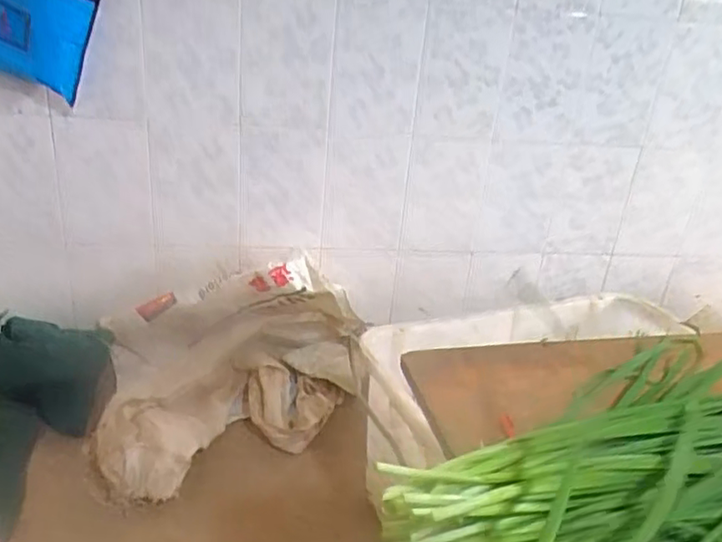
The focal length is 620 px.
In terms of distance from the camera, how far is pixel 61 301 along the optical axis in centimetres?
155.0

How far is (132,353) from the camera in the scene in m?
1.564

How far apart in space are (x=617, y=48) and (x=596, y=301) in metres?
0.600

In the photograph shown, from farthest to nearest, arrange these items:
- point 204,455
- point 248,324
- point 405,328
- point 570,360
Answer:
point 248,324 → point 204,455 → point 405,328 → point 570,360

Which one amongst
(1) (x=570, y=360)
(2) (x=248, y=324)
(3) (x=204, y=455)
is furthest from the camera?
(2) (x=248, y=324)

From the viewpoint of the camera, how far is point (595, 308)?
128.3 centimetres

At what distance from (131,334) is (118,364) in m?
0.120

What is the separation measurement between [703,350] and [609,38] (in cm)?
101.6

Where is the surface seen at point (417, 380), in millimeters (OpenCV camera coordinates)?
(50, 98, 556)

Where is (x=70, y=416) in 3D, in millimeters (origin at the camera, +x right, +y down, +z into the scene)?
(-635, 319, 1361)

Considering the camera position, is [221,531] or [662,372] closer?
[662,372]

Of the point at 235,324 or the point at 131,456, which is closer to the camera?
the point at 131,456

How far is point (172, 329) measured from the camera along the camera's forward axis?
152.1cm

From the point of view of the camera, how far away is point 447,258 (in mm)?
1641

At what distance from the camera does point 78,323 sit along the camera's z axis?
1553 millimetres

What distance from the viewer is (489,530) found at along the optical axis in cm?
36.5

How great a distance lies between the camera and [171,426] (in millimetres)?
1245

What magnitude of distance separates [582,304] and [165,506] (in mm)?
922

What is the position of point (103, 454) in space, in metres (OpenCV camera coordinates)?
(-0.493, 0.351, 1.189)

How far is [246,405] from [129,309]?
38.0 cm

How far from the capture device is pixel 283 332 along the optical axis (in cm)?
153.2

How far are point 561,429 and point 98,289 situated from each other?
1360 mm

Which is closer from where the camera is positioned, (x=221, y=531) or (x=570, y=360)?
(x=570, y=360)
